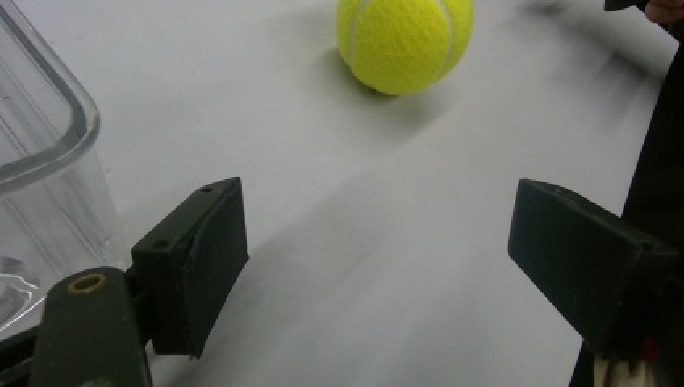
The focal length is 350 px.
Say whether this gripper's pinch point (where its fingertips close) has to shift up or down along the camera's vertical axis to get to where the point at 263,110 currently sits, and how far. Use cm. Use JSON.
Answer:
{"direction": "up", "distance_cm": 4.0}

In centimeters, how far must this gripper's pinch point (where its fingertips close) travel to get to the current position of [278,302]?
5.0

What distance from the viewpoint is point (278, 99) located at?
0.551 ft

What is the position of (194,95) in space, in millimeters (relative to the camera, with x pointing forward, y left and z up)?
(152, 65, 43)

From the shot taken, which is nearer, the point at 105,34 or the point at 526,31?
the point at 105,34

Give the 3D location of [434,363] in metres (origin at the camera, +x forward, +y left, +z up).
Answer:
(0.133, -0.035, -0.065)

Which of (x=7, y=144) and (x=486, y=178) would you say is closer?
(x=7, y=144)

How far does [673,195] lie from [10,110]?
378 millimetres

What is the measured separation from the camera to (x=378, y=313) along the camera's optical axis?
0.442 feet

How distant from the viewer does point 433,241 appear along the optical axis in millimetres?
160

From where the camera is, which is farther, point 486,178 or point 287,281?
point 486,178

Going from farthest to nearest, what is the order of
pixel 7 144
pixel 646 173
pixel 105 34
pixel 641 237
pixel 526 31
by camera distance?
pixel 526 31 > pixel 646 173 > pixel 105 34 > pixel 7 144 > pixel 641 237

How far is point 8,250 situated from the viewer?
0.10 meters

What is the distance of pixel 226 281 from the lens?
86 mm

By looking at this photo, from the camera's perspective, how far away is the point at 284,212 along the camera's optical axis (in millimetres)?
141

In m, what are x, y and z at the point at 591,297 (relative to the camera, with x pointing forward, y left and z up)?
(0.074, -0.053, -0.022)

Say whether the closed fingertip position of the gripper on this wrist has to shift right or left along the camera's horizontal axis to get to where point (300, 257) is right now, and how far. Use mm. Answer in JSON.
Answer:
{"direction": "left", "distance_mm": 26}

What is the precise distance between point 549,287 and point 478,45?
227 millimetres

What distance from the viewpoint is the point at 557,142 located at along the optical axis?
23.6 cm

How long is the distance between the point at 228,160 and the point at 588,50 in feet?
1.17

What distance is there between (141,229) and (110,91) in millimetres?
63

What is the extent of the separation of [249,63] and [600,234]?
15.8 cm

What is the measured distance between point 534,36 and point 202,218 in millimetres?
337

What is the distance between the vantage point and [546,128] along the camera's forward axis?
23.9 centimetres

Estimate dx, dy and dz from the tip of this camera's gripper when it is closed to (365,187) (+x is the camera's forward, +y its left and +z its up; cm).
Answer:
(4.9, -0.1, 0.5)

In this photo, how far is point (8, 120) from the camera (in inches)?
4.84

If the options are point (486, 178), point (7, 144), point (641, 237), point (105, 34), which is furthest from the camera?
point (486, 178)
